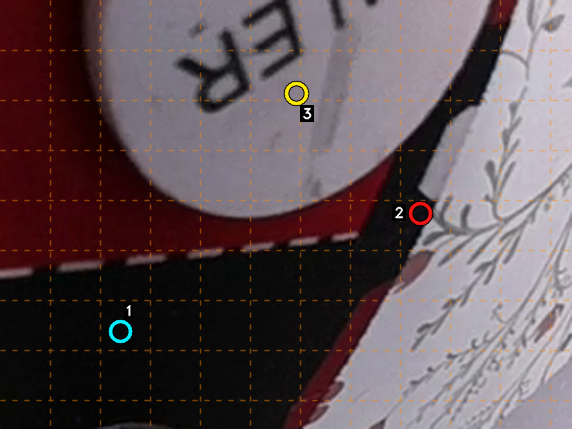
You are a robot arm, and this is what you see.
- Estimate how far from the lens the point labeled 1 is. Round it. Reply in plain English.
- Depth: 7 centimeters.
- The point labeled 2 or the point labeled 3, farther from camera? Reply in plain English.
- The point labeled 2 is deeper.
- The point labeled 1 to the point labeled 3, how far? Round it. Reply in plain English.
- Just about 3 centimeters.
